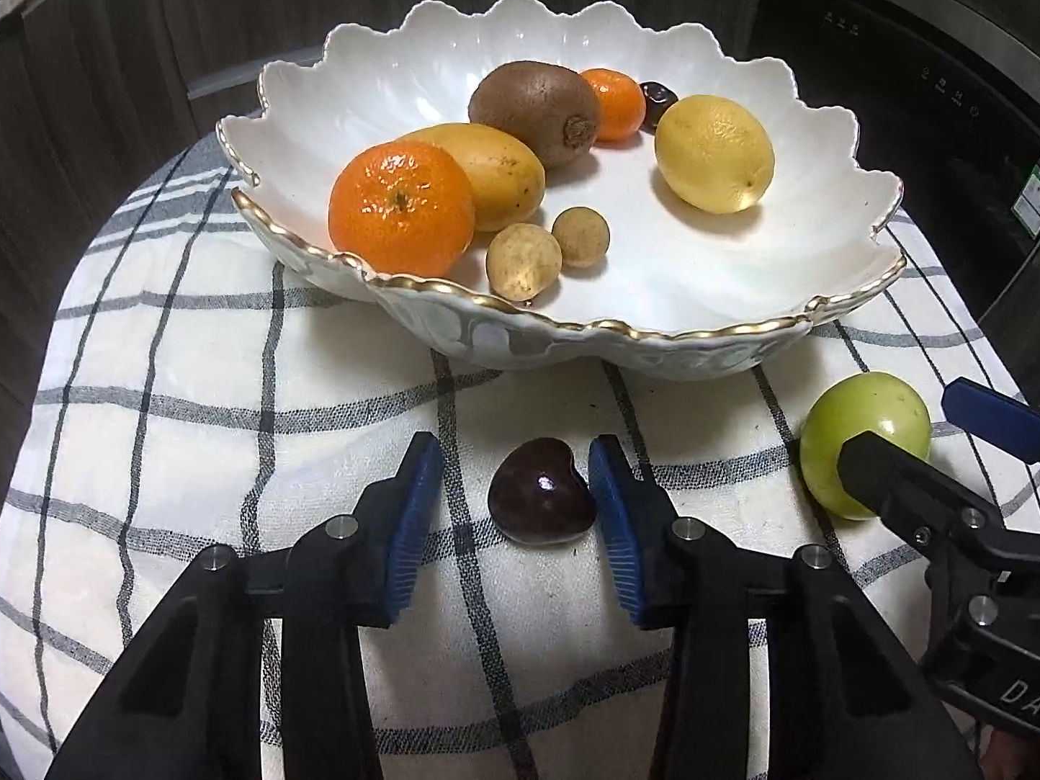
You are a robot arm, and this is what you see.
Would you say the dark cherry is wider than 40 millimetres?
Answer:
No
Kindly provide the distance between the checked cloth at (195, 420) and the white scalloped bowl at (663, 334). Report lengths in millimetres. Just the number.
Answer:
150
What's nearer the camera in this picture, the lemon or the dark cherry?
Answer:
dark cherry
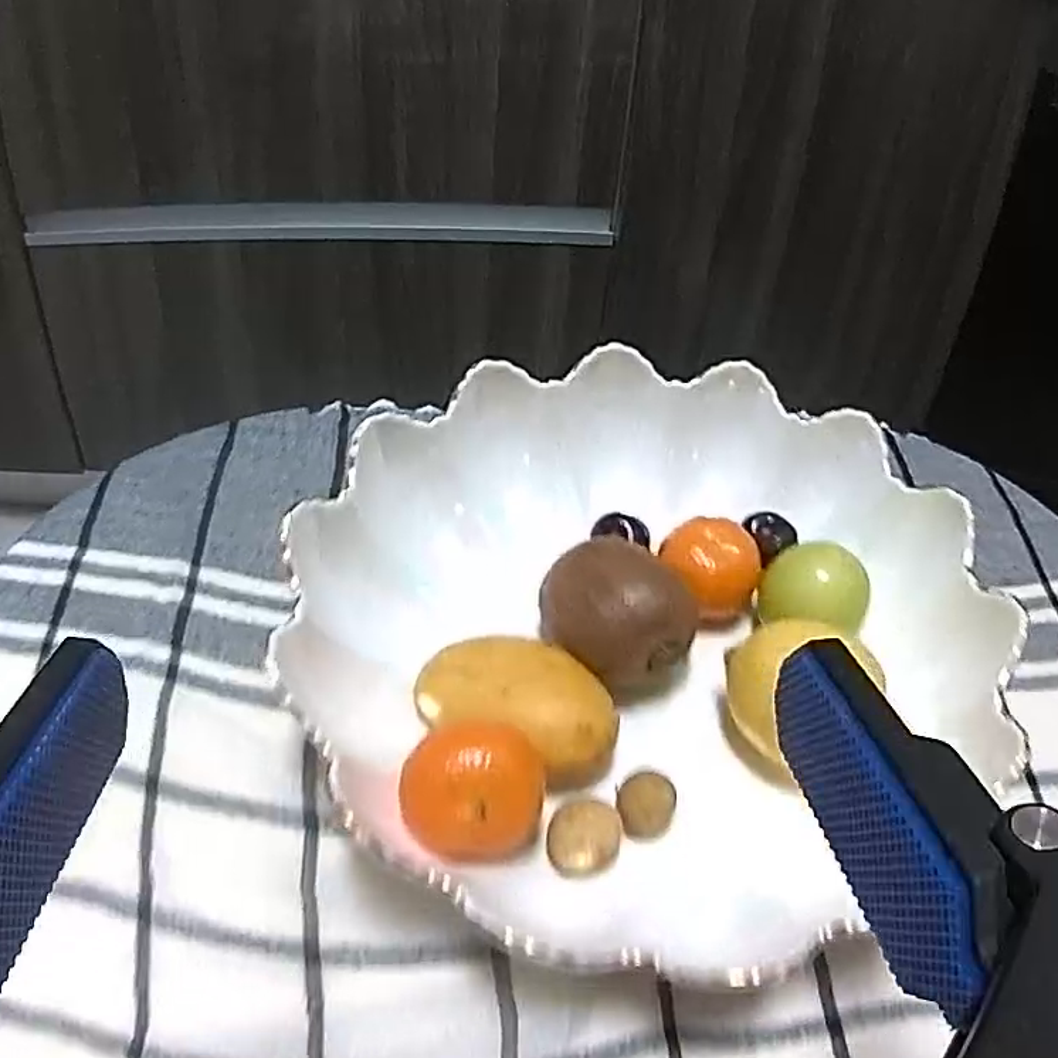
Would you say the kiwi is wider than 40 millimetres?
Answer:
Yes
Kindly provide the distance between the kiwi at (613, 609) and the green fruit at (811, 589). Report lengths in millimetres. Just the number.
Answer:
84
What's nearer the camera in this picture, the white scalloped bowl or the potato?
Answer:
potato
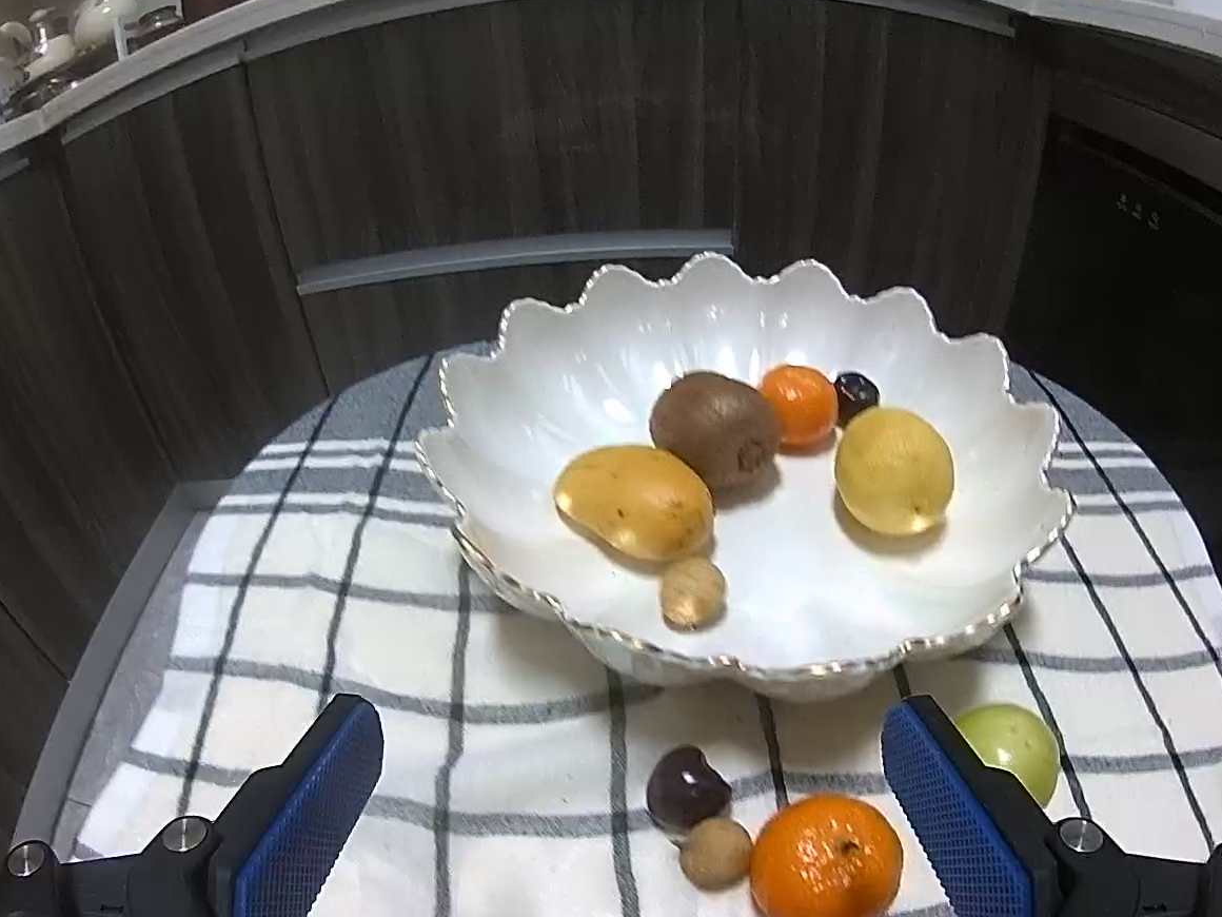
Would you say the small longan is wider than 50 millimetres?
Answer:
No
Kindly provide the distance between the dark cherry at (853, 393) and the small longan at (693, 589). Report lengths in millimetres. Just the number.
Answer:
157
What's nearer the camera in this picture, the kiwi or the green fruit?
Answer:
green fruit
